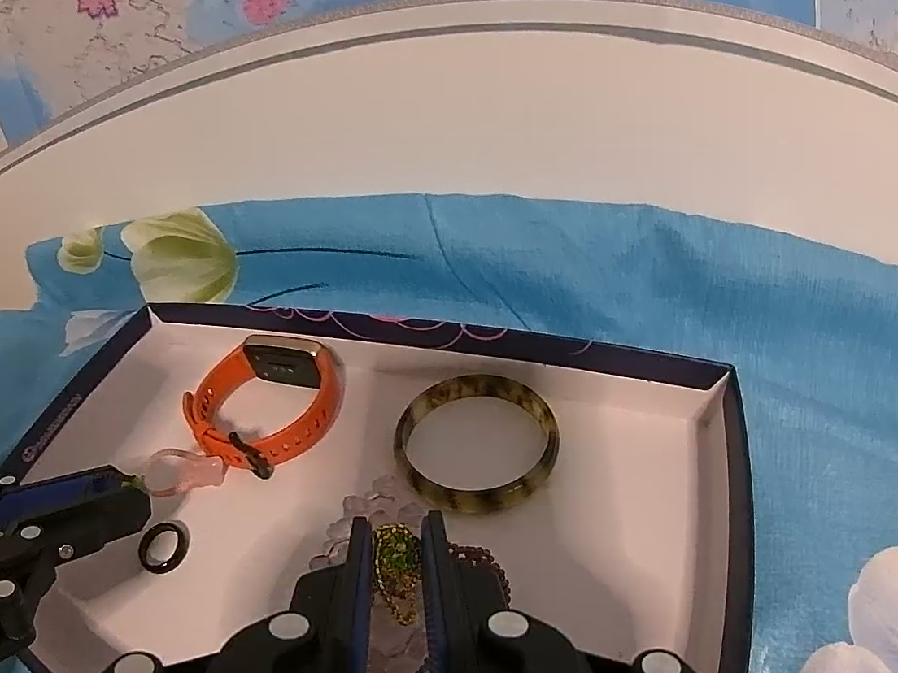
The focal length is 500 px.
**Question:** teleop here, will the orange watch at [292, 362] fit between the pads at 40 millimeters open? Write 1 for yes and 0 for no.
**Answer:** 0

